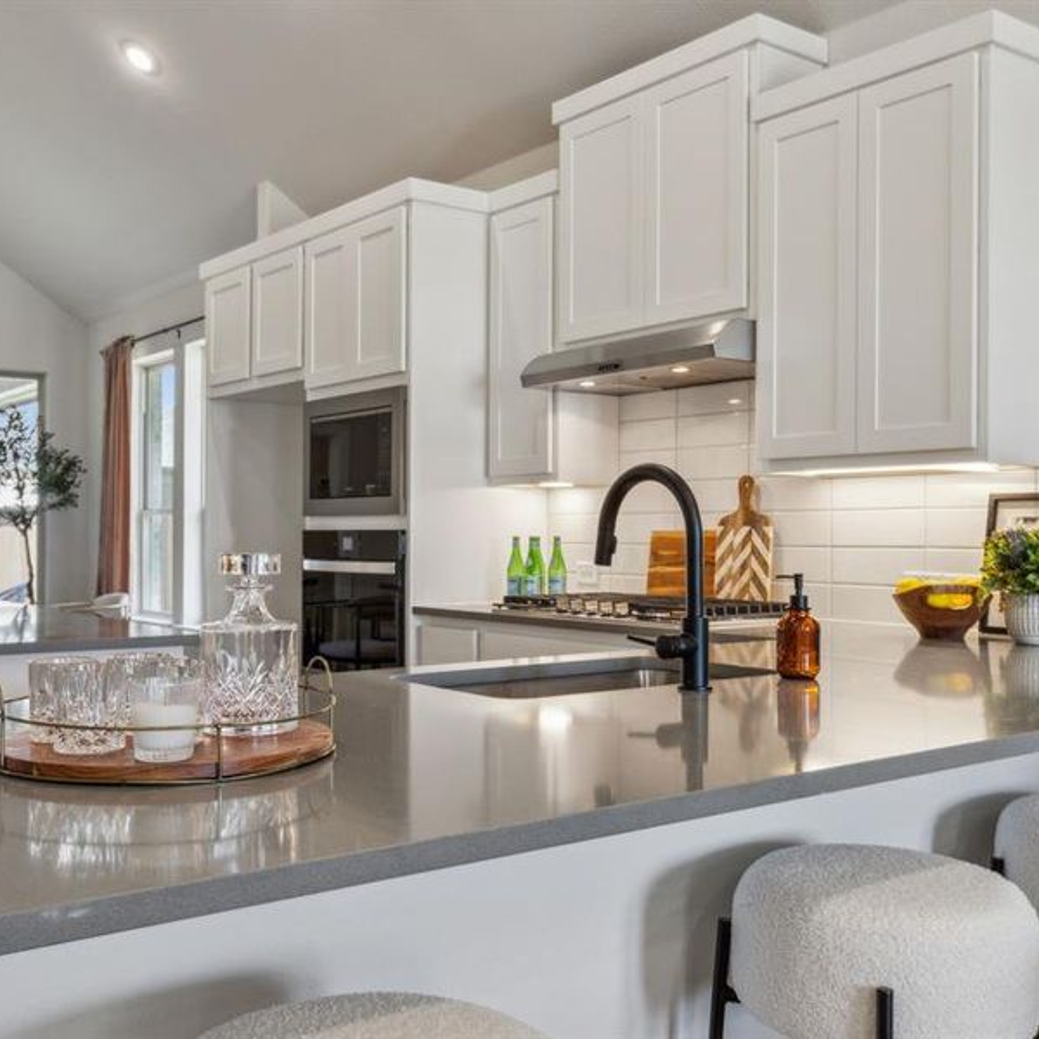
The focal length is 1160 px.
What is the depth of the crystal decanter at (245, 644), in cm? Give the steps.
Endpoints: (251, 553), (251, 736)
Physical size ≈ 21.1 cm
Size in the image = 736 - 553 = 183 px
Distance = focal length * physical size / size in the image = 1160 * 21.1 / 183 = 133.7 cm
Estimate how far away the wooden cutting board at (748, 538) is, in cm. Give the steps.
Endpoints: (747, 474), (743, 601)
Physical size ≈ 39.4 cm
Size in the image = sqrt((747 - 743)^2 + (601 - 474)^2) = 127 px
Distance = focal length * physical size / size in the image = 1160 * 39.4 / 127 = 359.9 cm
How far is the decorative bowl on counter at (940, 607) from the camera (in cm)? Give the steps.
Endpoints: (892, 599), (989, 599)
Physical size ≈ 23.5 cm
Size in the image = 989 - 892 = 97 px
Distance = focal length * physical size / size in the image = 1160 * 23.5 / 97 = 281.0 cm
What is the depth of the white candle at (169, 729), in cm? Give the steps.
Endpoints: (132, 732), (199, 732)
Physical size ≈ 6.7 cm
Size in the image = 199 - 132 = 67 px
Distance = focal length * physical size / size in the image = 1160 * 6.7 / 67 = 116.0 cm
